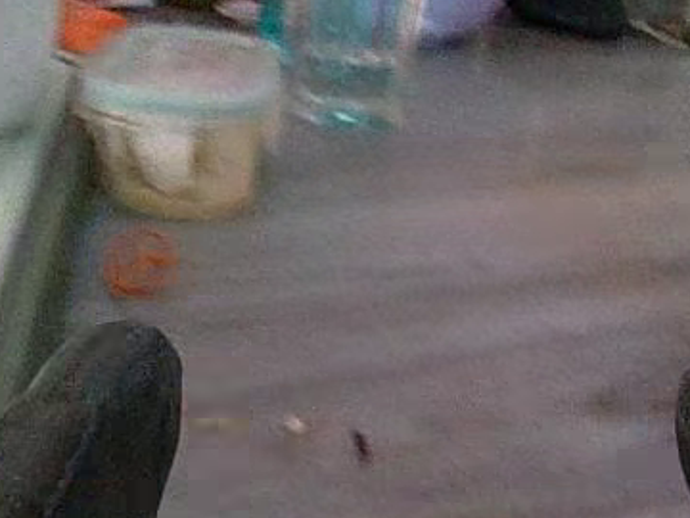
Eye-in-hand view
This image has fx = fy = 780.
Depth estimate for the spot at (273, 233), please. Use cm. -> About 27.2 centimeters from the camera.
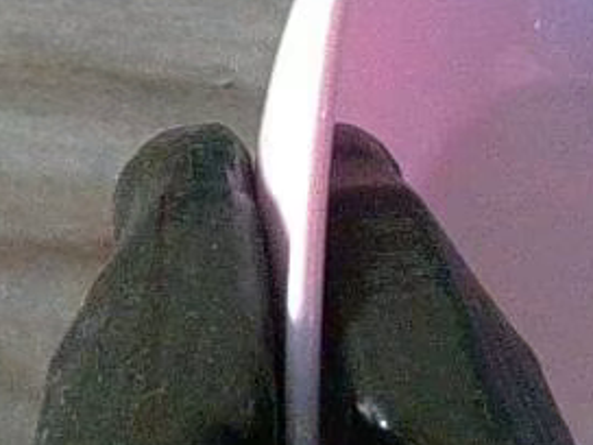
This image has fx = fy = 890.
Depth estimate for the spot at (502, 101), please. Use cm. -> About 13.4 centimeters from the camera.
